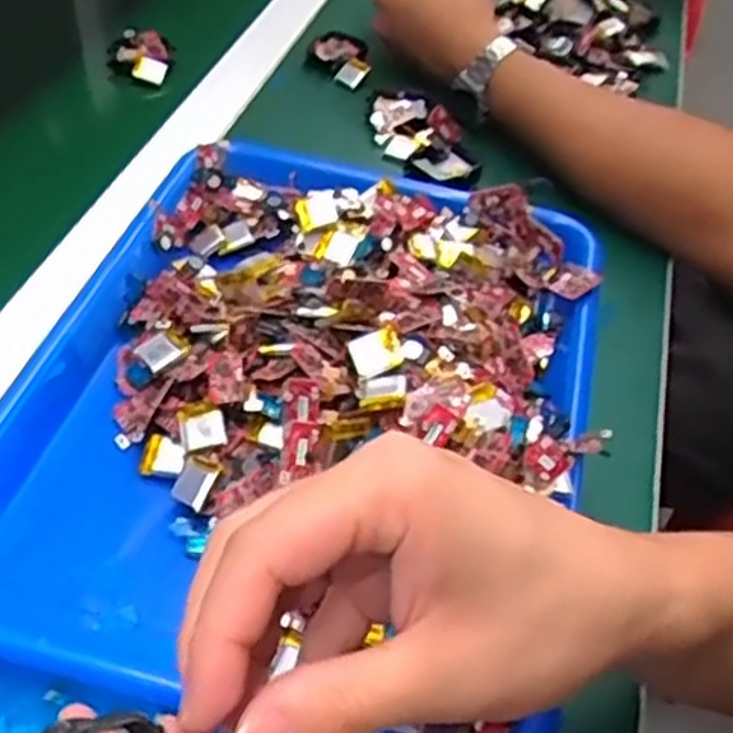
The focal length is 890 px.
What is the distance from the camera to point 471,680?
0.711 feet

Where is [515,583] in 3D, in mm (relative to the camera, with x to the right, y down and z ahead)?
(37, 54, 221)

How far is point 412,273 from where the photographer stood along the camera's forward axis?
0.474 meters

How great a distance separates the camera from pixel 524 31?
2.299 ft

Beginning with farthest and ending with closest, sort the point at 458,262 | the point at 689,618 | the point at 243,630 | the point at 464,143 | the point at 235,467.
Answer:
the point at 464,143, the point at 458,262, the point at 235,467, the point at 689,618, the point at 243,630

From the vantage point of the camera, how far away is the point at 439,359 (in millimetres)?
386

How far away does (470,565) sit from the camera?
0.220 meters

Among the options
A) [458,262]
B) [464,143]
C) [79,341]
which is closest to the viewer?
[79,341]

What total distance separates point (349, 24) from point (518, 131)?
191mm

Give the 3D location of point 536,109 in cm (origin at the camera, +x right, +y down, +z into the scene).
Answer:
(10.9, -16.4, 56.8)

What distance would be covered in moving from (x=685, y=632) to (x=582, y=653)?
41 mm

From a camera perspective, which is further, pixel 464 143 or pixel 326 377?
pixel 464 143

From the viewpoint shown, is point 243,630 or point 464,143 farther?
point 464,143

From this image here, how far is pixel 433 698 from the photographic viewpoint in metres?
0.216

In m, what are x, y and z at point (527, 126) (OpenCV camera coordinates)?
(0.104, -0.156, 0.577)

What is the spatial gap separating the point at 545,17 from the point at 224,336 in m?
0.477

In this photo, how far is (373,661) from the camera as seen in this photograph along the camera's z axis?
0.222 m

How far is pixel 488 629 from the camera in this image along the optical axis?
218 mm

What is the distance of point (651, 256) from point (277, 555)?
40.0 cm

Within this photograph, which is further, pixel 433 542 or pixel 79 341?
pixel 79 341

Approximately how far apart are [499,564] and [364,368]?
17.1cm

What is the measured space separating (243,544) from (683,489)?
0.611m

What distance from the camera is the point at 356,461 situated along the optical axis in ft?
0.738
